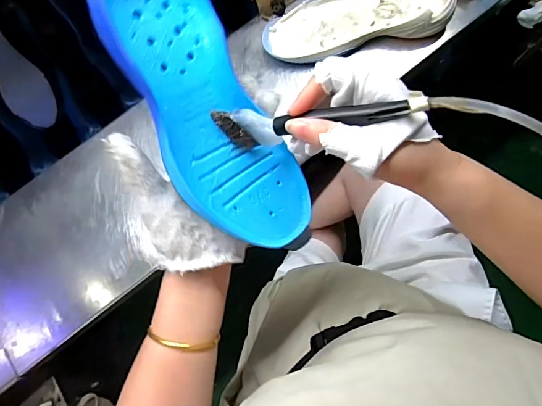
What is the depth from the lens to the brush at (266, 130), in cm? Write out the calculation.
Edges: (219, 127), (430, 108)
Real size across the view: about 16.1 cm
Apparent size = sqrt((430 - 219)^2 + (127 - 108)^2) = 212 px
Focal length: about 380 px
Depth = focal length * real size / apparent size = 380 * 16.1 / 212 = 28.9 cm
